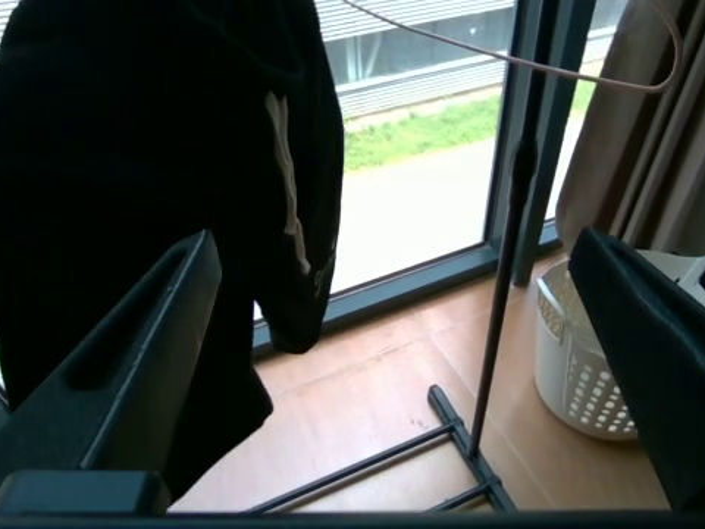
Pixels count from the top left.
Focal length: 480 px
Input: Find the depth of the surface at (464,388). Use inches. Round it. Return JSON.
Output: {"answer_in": 49}
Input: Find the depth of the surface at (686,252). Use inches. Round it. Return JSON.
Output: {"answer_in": 52}
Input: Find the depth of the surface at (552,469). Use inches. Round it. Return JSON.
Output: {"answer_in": 43}
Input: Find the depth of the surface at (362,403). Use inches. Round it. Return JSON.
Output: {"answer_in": 48}
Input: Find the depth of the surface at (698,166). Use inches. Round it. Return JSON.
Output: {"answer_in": 44}
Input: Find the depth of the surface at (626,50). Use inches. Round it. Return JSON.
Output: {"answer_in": 40}
